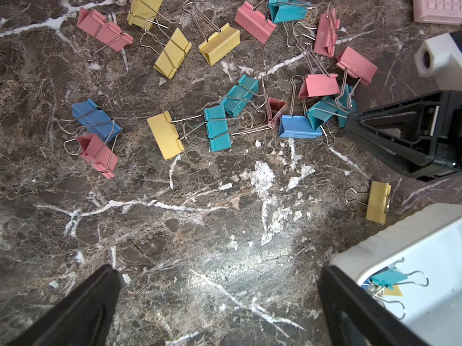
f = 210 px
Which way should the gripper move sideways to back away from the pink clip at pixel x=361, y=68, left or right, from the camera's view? left
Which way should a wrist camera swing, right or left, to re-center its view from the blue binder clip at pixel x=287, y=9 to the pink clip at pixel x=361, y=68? right
